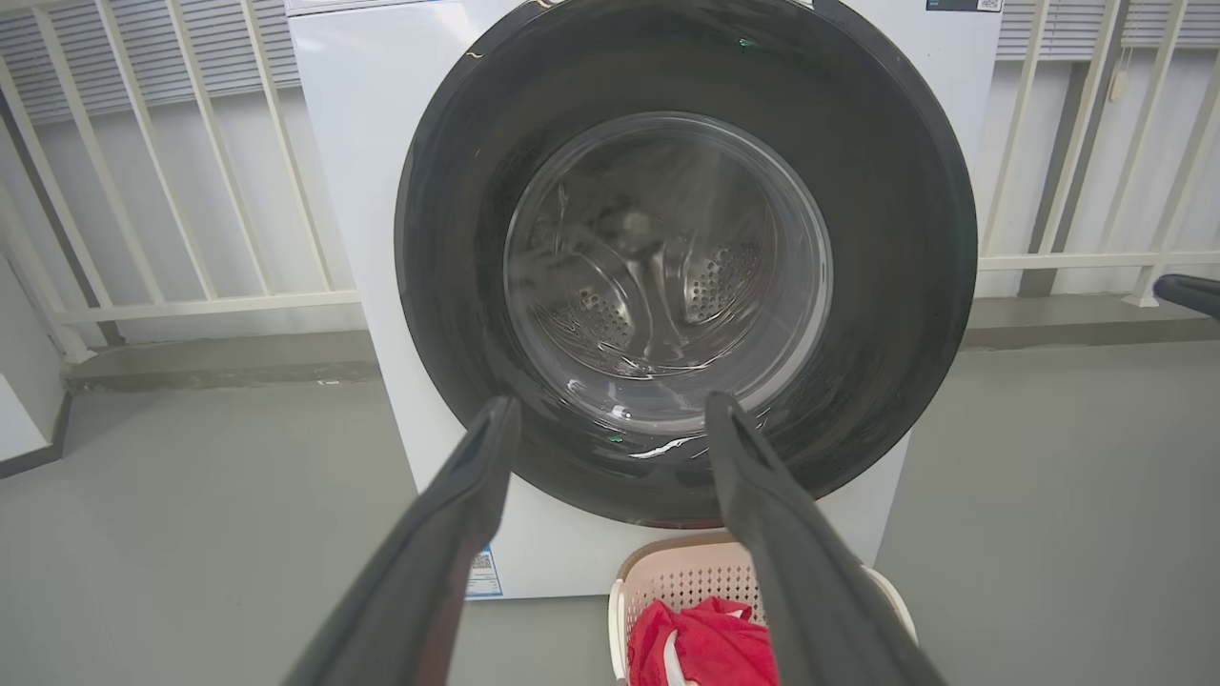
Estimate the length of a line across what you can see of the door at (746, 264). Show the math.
True size: about 48.9 cm
Endpoints: (396, 264), (975, 264)
Size in the image = 975 - 396 = 579 px
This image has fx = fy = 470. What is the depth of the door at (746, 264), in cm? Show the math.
Distance from the camera = focal length * true size / size in the image = 470 * 48.9 / 579 = 39.7 cm
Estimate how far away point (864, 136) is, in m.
0.365
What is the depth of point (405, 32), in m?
0.375
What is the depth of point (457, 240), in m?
0.422
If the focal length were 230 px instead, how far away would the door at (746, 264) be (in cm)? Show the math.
Distance from the camera = focal length * true size / size in the image = 230 * 48.9 / 579 = 19.4 cm
